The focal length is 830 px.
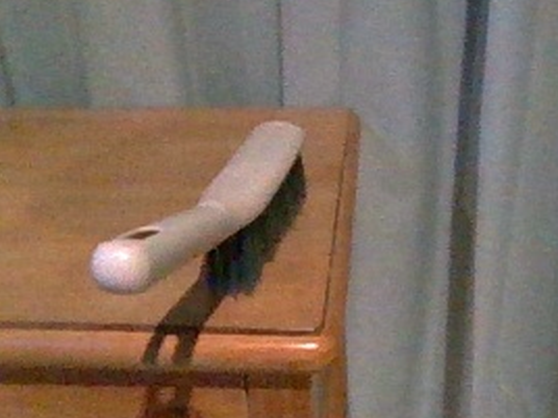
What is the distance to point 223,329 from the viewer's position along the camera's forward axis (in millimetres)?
443

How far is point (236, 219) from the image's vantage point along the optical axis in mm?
453

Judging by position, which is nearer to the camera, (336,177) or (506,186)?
(336,177)

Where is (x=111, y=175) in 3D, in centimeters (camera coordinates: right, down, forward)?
(-12.1, -2.3, 63.0)

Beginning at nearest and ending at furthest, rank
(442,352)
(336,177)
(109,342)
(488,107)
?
(109,342) < (336,177) < (488,107) < (442,352)

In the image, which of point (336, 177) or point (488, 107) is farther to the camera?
point (488, 107)

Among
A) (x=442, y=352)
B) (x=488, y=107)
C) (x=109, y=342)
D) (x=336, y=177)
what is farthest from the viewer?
(x=442, y=352)

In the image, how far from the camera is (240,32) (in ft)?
2.629

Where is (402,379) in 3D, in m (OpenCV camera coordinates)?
(0.142, 0.195, 0.928)

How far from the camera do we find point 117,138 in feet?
2.271

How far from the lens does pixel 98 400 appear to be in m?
0.477

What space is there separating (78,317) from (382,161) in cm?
42.0

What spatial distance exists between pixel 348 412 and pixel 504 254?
27.4 centimetres

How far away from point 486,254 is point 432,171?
0.097m

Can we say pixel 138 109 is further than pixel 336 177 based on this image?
Yes

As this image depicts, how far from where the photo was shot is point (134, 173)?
2.070 feet

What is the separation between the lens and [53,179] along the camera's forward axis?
62.9 cm

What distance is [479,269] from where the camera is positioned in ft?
2.635

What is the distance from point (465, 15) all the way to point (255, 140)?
28.2 cm

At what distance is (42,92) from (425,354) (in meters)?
0.482

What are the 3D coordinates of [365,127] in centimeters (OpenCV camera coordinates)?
(8.3, -7.6, 79.7)

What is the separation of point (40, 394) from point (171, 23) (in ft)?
1.367

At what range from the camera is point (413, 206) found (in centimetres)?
82.5
